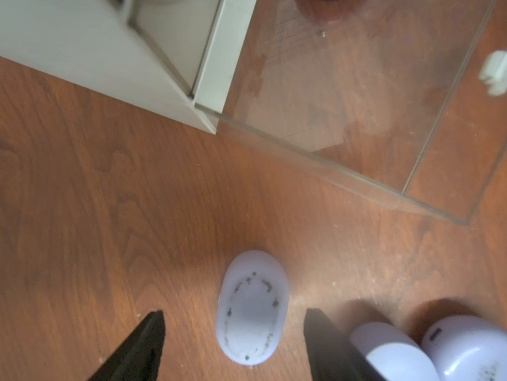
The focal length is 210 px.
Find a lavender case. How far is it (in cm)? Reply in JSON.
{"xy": [251, 310], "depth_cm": 11.8}
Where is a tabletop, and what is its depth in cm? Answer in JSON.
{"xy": [68, 198], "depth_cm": 15.7}
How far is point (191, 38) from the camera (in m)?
0.08
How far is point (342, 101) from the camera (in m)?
0.13
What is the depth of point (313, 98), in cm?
13.5
